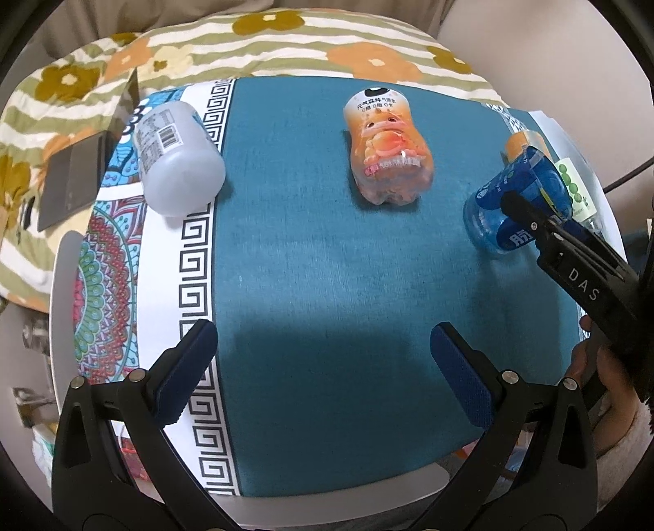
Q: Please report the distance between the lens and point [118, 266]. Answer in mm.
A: 145mm from the camera.
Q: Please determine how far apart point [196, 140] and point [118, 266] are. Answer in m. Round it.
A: That's roughly 0.11m.
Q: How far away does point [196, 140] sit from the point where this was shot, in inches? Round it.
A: Roughly 5in.
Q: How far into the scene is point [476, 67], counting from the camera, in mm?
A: The camera is 768mm from point [476, 67].
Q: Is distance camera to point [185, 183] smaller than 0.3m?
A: Yes.
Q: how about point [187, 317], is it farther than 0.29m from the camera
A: No.
